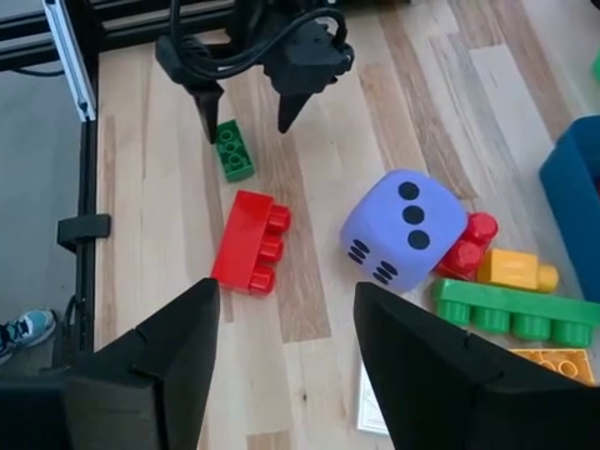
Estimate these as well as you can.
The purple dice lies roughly 24.3 cm from the fingertips.
